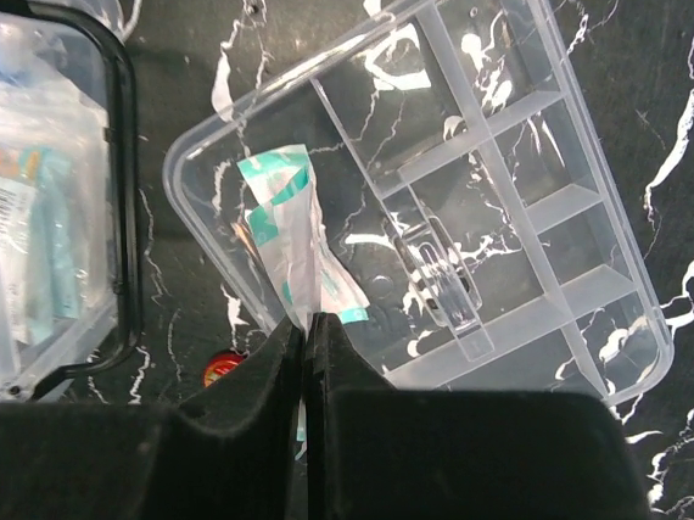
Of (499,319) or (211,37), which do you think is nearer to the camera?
(211,37)

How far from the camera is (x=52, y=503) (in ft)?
0.092

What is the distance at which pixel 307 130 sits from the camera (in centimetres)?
20.4

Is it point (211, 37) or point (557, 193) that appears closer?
point (211, 37)

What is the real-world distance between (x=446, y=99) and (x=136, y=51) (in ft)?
0.420

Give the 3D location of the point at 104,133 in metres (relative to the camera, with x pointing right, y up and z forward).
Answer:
(-0.103, 0.053, 0.199)

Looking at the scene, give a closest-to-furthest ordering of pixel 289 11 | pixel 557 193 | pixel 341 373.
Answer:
pixel 341 373
pixel 289 11
pixel 557 193

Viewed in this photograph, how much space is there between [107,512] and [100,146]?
206mm

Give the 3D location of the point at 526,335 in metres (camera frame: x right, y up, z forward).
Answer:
(0.080, -0.034, 0.216)

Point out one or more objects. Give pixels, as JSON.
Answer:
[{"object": "teal-and-white sachet", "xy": [284, 207]}]

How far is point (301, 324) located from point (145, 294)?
11.2 cm

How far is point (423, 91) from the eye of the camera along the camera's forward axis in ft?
0.658

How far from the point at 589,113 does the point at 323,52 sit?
11.6cm

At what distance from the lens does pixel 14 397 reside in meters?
0.128

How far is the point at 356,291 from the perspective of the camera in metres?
0.226

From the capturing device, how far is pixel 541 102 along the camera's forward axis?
0.666 ft

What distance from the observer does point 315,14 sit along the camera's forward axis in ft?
0.620

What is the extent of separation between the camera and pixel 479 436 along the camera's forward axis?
0.104 ft
